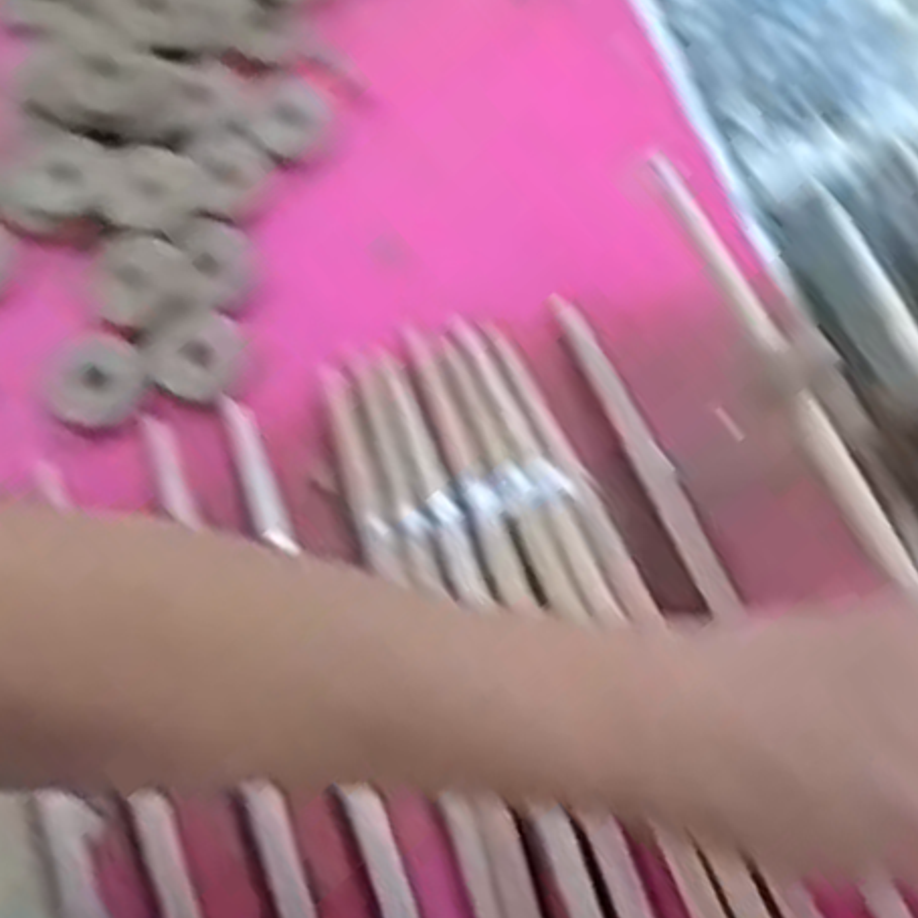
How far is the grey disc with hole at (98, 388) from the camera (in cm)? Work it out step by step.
Opposite edges: (47, 385), (150, 385)
Real span ≈ 3.8 cm
Span in pixels = 150 - 47 = 103 px
Focal length ≈ 1490 px
Distance from the camera = focal length × real span / span in pixels = 1490 × 3.8 / 103 = 55.0 cm
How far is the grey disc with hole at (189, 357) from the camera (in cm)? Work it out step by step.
Opposite edges: (143, 356), (246, 356)
Real span ≈ 3.8 cm
Span in pixels = 246 - 143 = 103 px
Distance from the camera = focal length × real span / span in pixels = 1490 × 3.8 / 103 = 55.0 cm
